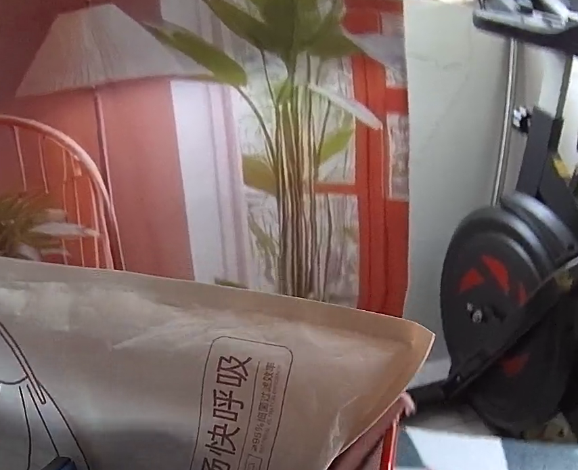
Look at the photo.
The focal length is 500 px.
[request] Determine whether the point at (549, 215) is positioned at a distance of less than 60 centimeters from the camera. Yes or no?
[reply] No.
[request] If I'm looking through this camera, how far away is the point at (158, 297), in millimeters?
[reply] About 121 millimeters.
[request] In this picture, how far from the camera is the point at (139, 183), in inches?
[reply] About 29.2 inches.
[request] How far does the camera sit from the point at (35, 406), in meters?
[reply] About 0.121 meters.
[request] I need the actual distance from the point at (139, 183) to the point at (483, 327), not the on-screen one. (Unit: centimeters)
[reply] About 77.0 centimeters.
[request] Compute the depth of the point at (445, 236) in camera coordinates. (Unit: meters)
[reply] About 1.290 meters.
